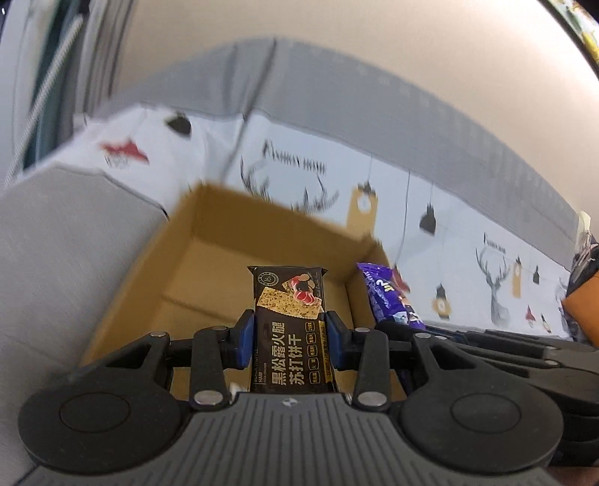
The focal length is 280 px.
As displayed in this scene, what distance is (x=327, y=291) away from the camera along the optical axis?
44.0cm

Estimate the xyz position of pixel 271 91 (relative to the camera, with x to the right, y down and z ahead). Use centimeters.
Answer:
(-4.7, -32.8, 51.1)

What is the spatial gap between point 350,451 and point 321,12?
0.89 m

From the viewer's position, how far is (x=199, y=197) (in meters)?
0.37

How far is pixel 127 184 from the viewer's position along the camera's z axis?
272 millimetres

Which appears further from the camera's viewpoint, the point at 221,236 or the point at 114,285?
the point at 221,236

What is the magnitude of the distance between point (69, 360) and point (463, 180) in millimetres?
811

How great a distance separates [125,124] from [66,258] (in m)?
0.29

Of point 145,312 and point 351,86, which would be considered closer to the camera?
point 145,312

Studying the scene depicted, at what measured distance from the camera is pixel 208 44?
62.7cm

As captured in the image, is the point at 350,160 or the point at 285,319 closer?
the point at 285,319

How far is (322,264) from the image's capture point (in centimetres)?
44.1

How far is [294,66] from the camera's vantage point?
0.53 metres

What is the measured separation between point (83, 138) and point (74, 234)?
23.1 cm

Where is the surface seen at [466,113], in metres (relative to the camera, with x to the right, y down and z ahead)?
(0.542, -0.430, 0.680)

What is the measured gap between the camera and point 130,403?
0.05 m

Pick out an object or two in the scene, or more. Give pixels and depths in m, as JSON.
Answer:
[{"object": "black cracker pack", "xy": [290, 329], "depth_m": 0.132}]

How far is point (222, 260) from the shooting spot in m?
0.41
